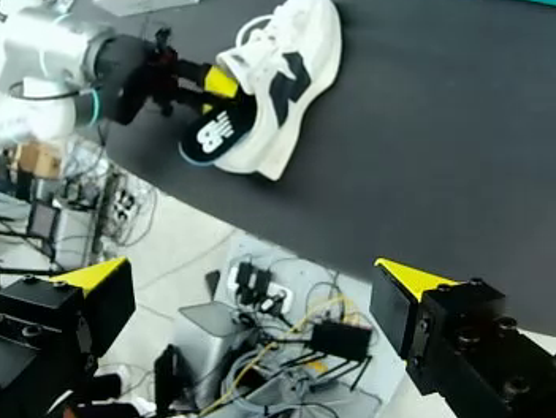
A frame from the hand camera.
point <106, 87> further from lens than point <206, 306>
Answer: No
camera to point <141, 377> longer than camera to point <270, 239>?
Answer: Yes
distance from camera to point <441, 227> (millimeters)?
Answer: I'd estimate 356 millimeters.
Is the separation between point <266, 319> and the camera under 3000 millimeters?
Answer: Yes
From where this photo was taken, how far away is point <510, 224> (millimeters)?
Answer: Depth: 312 millimeters.
